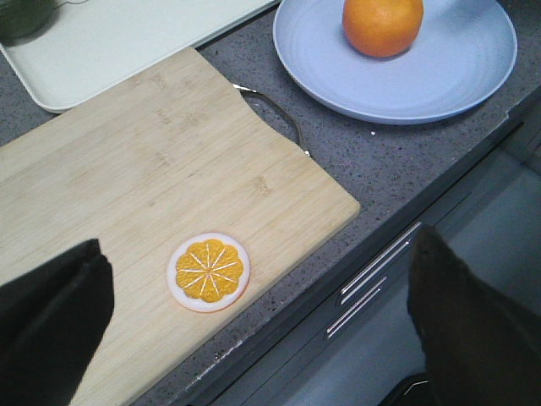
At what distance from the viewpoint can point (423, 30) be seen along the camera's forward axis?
0.437m

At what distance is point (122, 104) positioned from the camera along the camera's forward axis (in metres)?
0.378

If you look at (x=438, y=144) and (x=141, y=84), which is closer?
(x=438, y=144)

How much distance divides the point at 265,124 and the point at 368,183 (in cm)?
10.1

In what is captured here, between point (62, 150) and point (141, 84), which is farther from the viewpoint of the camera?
point (141, 84)

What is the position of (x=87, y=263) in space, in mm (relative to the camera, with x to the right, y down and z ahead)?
(-39, 17, 89)

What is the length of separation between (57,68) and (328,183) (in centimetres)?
30.3

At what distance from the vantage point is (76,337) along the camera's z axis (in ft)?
0.277

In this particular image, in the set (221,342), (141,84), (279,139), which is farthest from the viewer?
(141,84)

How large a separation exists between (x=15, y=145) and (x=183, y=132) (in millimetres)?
143

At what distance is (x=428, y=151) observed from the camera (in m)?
0.360

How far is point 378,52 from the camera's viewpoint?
39.4 cm

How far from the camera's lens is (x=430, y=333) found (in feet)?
0.297

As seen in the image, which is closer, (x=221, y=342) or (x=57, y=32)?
(x=221, y=342)

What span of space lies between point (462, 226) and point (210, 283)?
1.162 metres

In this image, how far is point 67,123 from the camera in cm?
36.8

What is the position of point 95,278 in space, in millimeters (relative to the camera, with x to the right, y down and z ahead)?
(-38, 20, 90)

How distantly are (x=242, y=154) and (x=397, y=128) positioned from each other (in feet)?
0.469

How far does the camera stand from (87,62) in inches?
16.83

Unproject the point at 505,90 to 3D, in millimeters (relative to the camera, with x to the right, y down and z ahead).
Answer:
(220, -88, 393)

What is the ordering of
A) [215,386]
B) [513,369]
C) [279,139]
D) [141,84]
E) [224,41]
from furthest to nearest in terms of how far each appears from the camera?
1. [224,41]
2. [141,84]
3. [279,139]
4. [215,386]
5. [513,369]

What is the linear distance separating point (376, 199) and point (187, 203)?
15.2 cm

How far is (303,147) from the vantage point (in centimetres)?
36.0
